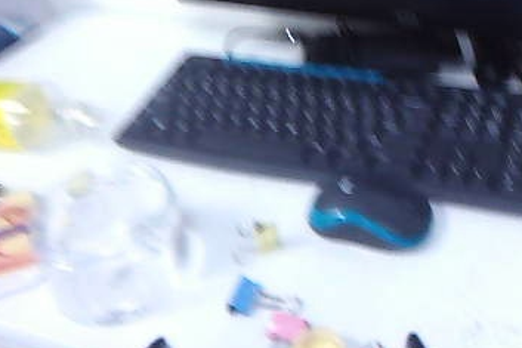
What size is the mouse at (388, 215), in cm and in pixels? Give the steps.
Real size ≈ 9.0 cm
Edge pixels: (315, 199), (431, 225)
Apparent size = √((431 − 315)² + (225 − 199)²) = 119 px
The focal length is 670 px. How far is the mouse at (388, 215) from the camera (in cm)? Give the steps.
Distance = focal length × real size ÷ apparent size = 670 × 9.0 ÷ 119 = 50.7 cm
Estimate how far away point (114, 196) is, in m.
0.57
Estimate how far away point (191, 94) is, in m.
0.67
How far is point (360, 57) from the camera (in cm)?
70.2
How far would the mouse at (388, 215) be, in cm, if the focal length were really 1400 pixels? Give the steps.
Distance = focal length × real size ÷ apparent size = 1400 × 9.0 ÷ 119 = 105.9 cm
